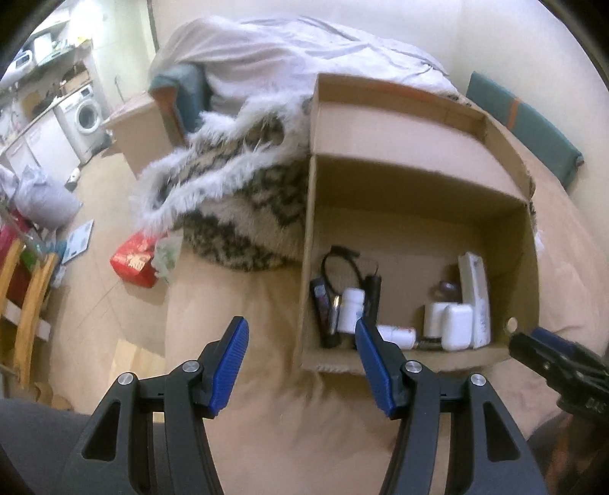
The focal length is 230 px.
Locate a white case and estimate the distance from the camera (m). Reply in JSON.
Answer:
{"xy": [456, 327], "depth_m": 0.214}

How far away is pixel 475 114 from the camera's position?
25.5 cm

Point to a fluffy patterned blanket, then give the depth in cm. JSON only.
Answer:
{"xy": [236, 198], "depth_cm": 26.6}

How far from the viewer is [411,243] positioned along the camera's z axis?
0.284m

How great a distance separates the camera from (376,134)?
227 millimetres

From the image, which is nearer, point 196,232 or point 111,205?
point 196,232

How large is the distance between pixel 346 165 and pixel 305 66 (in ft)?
1.197

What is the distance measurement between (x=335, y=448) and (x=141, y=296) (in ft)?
2.939

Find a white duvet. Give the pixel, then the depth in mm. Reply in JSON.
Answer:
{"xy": [289, 57], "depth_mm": 357}

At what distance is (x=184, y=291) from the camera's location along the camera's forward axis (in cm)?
29.3

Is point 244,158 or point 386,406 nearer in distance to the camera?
point 386,406

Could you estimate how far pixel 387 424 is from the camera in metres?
0.198

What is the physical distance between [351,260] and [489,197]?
0.193 meters

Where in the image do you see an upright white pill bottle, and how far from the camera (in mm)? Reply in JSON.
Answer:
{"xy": [351, 310], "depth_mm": 241}

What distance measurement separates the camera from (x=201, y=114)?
0.306 m

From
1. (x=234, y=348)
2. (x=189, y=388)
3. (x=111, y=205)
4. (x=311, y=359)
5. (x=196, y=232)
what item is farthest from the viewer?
(x=111, y=205)

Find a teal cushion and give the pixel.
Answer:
[525, 126]

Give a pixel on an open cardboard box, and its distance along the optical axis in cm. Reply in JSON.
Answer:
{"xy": [418, 198], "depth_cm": 24.5}

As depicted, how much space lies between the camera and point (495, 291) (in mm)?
253

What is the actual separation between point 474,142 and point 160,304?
100.5cm

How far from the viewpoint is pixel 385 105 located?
0.941ft

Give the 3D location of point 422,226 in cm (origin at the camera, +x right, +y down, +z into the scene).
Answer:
(16.4, -4.5, 28.9)

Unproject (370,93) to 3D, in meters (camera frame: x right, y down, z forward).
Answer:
(0.102, -0.249, 0.277)
